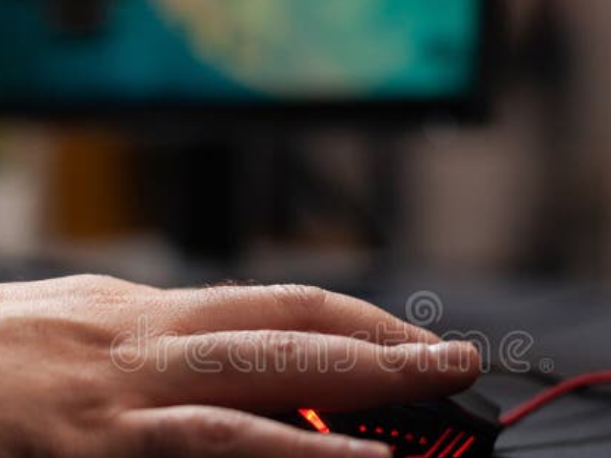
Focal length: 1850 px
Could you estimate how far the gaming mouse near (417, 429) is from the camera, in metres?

About 0.587 m.

